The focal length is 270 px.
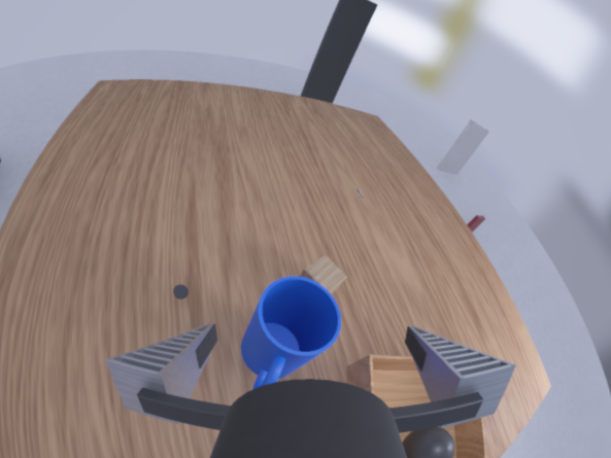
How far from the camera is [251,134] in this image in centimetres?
57.2

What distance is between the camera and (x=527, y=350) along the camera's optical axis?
1.373 feet

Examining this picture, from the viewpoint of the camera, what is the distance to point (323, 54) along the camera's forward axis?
7.175 ft

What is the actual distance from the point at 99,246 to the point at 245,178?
27.2 cm

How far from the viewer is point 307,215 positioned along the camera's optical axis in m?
0.454

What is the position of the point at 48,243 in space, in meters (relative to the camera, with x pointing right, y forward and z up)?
(-0.353, 0.248, -0.017)

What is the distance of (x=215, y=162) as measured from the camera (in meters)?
0.467

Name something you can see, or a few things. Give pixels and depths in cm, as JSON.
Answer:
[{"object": "mug", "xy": [293, 325], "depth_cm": 29.2}, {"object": "block", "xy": [325, 274], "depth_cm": 32.9}, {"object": "coin", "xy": [180, 291], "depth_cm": 28.9}, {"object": "ball", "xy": [429, 451], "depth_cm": 18.9}]

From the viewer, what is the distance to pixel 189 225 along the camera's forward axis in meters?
0.357

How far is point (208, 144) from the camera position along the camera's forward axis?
496 mm

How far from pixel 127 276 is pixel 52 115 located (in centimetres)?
248.1

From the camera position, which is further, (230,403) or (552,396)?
(552,396)

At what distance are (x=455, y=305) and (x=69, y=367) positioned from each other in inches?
23.34

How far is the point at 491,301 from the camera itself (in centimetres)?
48.2

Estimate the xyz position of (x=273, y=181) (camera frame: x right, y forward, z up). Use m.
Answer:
(-0.059, 0.484, 0.087)

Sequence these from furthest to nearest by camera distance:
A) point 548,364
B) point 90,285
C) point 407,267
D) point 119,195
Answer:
1. point 548,364
2. point 407,267
3. point 119,195
4. point 90,285

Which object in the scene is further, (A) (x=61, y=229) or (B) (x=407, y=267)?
(B) (x=407, y=267)

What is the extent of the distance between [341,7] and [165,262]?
8.537 feet
